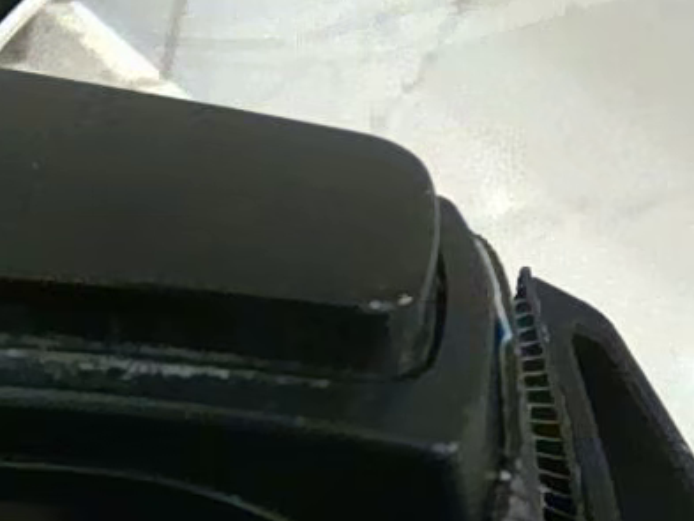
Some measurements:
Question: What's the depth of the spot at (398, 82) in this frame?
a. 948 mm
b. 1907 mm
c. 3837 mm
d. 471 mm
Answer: d. 471 mm

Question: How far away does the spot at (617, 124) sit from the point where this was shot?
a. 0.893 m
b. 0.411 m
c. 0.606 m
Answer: b. 0.411 m

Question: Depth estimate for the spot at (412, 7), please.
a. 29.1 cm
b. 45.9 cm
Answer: b. 45.9 cm

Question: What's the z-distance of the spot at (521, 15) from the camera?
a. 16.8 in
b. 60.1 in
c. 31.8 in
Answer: a. 16.8 in

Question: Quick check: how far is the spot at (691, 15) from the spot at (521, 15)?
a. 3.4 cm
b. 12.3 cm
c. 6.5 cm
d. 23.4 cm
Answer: c. 6.5 cm

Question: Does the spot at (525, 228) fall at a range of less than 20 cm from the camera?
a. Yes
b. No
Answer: b. No

